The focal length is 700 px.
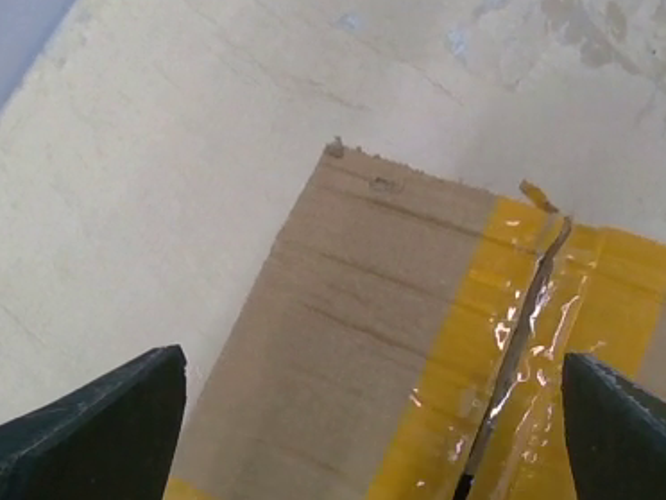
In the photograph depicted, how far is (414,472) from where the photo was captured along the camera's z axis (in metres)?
0.180

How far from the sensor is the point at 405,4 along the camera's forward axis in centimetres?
43.7

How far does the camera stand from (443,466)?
7.04 inches

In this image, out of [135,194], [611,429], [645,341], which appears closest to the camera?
[611,429]

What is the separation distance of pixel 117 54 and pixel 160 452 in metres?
0.381

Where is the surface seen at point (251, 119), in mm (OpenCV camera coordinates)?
(-48, -79, 431)

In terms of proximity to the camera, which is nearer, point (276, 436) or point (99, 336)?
point (276, 436)

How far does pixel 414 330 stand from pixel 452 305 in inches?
0.49

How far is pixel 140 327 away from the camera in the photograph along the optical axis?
15.91 inches

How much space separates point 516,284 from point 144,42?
354 millimetres

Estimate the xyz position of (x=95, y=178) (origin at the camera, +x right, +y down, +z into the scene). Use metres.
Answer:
(-0.142, -0.043, 0.439)

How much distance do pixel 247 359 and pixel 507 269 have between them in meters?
0.077

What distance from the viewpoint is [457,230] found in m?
0.198

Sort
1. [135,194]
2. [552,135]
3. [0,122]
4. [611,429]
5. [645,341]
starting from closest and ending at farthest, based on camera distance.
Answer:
[611,429]
[645,341]
[552,135]
[135,194]
[0,122]

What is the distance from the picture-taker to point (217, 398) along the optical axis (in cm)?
19.9

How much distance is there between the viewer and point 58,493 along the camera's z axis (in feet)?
0.322

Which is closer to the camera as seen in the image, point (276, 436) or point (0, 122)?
point (276, 436)

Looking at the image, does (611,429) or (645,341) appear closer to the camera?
(611,429)

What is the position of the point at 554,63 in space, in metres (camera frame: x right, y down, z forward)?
(0.132, -0.111, 0.405)

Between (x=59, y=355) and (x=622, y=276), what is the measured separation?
326mm

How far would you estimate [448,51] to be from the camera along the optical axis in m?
0.421

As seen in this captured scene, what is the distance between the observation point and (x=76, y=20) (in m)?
0.480

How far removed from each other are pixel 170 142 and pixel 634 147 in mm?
275
